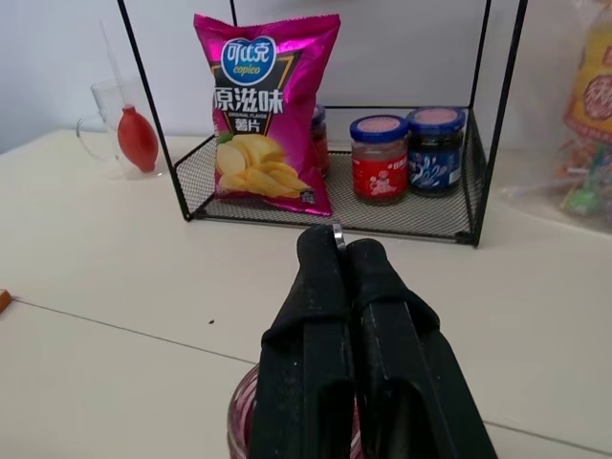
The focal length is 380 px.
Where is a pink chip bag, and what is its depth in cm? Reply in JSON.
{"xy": [269, 66], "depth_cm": 33.6}
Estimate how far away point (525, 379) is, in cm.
23.0
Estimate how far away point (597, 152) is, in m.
0.324
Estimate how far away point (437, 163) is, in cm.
38.2
